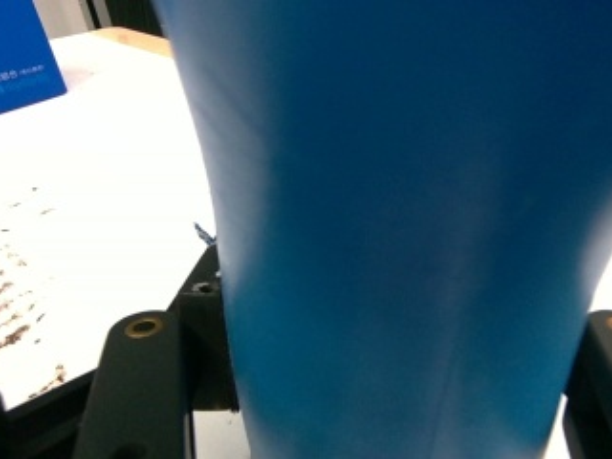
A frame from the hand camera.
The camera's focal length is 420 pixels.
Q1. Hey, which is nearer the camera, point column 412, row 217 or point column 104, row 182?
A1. Point column 412, row 217 is the nearer one.

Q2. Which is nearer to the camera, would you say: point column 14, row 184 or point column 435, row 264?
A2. Point column 435, row 264, I think.

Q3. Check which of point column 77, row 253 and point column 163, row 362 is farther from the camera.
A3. Point column 77, row 253 is more distant.

